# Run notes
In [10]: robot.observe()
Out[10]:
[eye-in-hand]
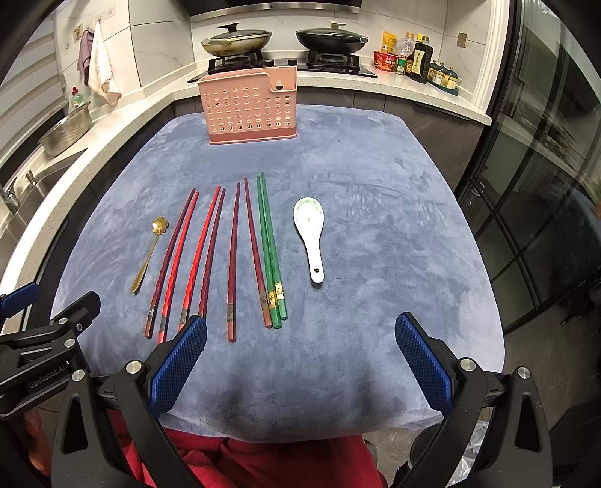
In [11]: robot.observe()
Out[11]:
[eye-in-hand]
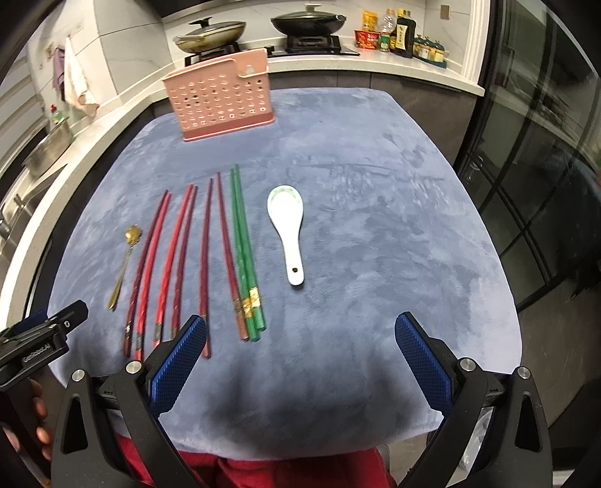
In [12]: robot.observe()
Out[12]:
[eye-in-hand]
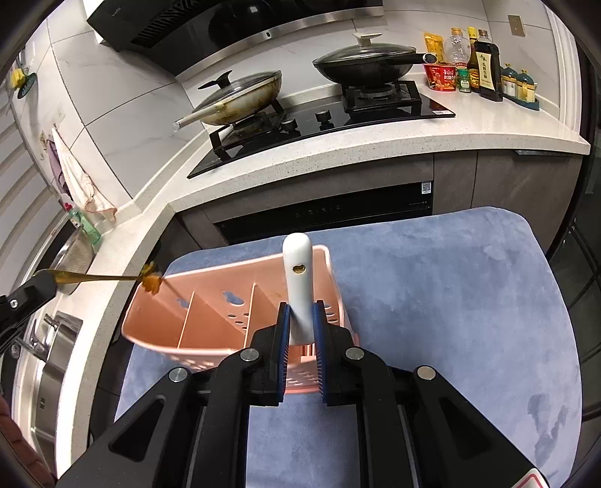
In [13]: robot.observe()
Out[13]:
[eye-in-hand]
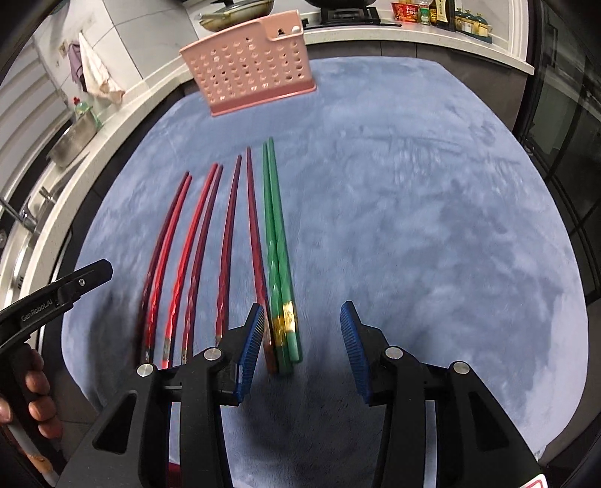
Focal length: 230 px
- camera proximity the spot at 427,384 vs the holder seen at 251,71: The spot at 427,384
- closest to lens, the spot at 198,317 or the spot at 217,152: The spot at 198,317
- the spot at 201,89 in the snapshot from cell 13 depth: 29 cm
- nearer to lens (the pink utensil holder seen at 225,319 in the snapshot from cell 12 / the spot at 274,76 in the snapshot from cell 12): The pink utensil holder seen at 225,319 in the snapshot from cell 12
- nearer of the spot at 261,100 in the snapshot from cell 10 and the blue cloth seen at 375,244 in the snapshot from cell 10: The blue cloth seen at 375,244 in the snapshot from cell 10
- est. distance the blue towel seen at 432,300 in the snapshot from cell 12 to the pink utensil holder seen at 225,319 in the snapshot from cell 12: 23 cm
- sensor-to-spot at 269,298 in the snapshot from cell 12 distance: 18 cm
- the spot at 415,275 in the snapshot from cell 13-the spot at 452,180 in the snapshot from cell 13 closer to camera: The spot at 415,275 in the snapshot from cell 13
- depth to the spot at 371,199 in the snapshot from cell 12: 53 cm
